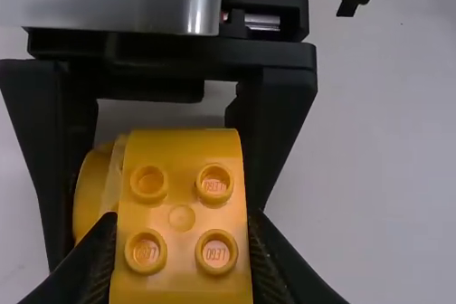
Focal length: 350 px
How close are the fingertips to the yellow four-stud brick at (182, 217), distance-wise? 10 mm
